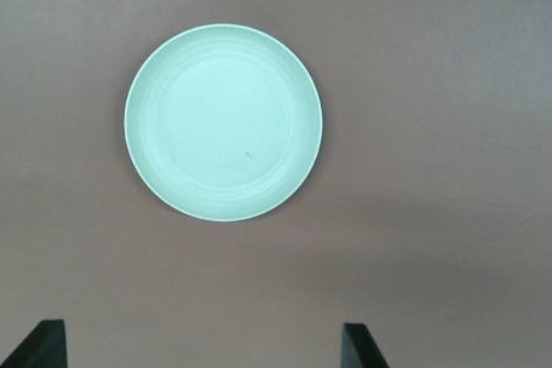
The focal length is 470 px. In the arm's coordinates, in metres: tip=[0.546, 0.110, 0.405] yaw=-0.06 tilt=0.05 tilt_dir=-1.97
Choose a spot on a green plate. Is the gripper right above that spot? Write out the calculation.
Green plate: at (224, 111)
Spot straight below the gripper: (232, 157)
Error right in the image ≈ -0.008 m
Error up in the image ≈ 0.055 m
Image right, in the arm's axes = (cos(yaw), sin(yaw)) = (cos(-0.06), sin(-0.06)) = (0.998, -0.060)
Image up, in the arm's axes = (-sin(yaw), cos(yaw)) = (0.060, 0.998)
Move = error right × image right + error up × image up = -0.008 × (0.998, -0.060) + 0.055 × (0.060, 0.998) = (-0.005, 0.055) m
Target = tip + move = (0.546, 0.110) + (-0.005, 0.055) = (0.541, 0.165) m
Length of the move = √((-0.005)² + 0.055²) = 0.055 m
Lined up (within 0.02 m)? 0.055 ≥ 0.02, so no
